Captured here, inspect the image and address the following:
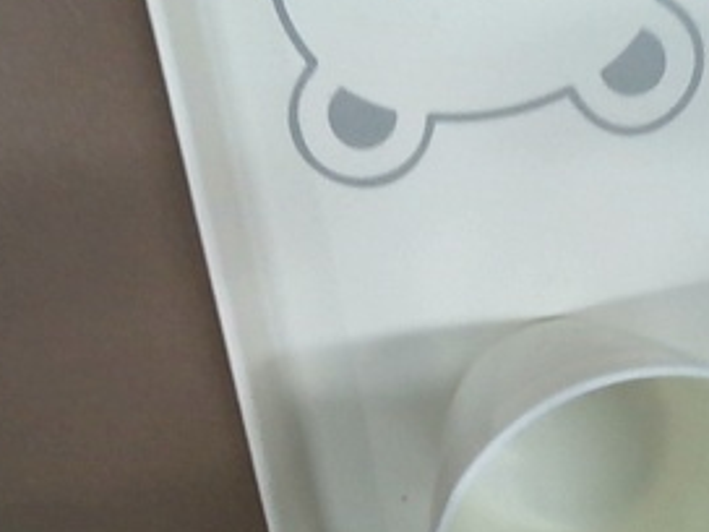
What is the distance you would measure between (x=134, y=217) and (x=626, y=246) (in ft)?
0.37

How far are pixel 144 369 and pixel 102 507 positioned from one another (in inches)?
1.41

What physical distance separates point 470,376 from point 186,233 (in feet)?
0.24

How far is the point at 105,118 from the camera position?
9.06 inches

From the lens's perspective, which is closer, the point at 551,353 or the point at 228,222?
the point at 551,353

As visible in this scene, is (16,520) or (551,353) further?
(16,520)

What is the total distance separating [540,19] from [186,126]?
0.08 meters

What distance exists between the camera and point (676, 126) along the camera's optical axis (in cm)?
22.3

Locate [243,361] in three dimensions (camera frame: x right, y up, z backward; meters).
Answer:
(-0.025, -0.021, -0.231)

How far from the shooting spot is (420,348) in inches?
9.17

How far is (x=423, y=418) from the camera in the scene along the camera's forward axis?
0.773 feet

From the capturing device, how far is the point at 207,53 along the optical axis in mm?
223

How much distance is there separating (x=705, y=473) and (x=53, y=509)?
0.15 meters

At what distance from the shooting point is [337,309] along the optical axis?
232 mm

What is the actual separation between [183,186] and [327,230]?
3.4 cm

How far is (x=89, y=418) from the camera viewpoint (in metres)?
0.24

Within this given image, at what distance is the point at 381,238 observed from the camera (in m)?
0.23

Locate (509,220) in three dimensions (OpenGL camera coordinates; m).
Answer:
(0.035, 0.010, -0.228)

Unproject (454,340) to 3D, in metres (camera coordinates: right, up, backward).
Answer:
(0.023, -0.017, -0.233)

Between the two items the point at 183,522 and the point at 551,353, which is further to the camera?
the point at 183,522

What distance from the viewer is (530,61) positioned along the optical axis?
0.22m
